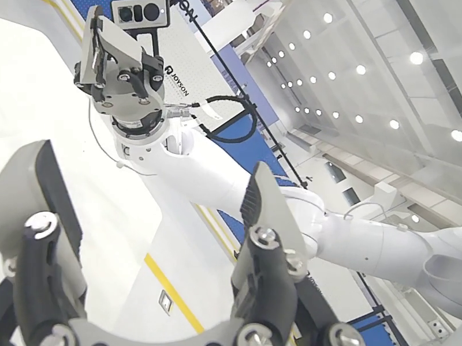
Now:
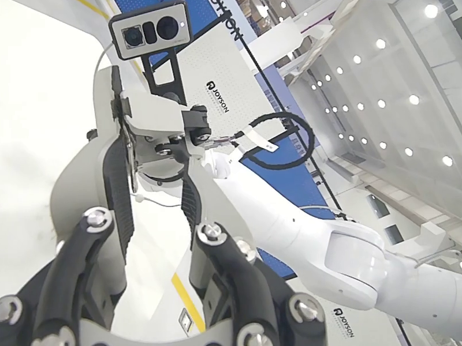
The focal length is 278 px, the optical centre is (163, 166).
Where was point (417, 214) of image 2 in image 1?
[371, 176]
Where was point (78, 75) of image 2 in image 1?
[28, 74]
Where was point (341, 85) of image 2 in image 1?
[294, 60]
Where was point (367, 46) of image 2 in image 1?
[315, 21]
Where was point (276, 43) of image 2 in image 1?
[229, 23]
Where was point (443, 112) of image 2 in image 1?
[388, 79]
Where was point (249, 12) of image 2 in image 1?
out of view
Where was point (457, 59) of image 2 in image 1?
[397, 28]
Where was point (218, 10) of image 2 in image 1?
out of view
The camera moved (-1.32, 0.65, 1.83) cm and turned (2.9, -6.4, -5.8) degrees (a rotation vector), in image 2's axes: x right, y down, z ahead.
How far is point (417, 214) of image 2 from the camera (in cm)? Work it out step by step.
In image 1: (371, 176)
Lens distortion: too large to triangulate
Depth by eye ~ 515.7 cm
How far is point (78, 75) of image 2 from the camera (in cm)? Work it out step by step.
In image 1: (28, 74)
Lens distortion: small
With the camera's turn undone = (28, 74) rotated by (-2.9, 6.4, 5.8) degrees = (75, 82)
Disparity in y = 82 - 75 = 7 px, too small to triangulate
Depth by eye ~ 55.4 cm
